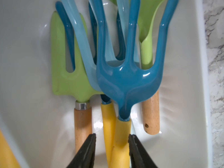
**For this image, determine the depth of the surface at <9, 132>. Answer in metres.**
I'd say 0.067 m.

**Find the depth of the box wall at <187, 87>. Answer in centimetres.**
Maybe 9.8 cm.

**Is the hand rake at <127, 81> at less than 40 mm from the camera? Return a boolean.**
False

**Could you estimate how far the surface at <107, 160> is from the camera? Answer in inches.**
The surface at <107, 160> sits about 4.8 in away.

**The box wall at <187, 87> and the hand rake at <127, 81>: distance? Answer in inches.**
Approximately 2.5 in.

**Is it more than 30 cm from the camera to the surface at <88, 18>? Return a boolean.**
False

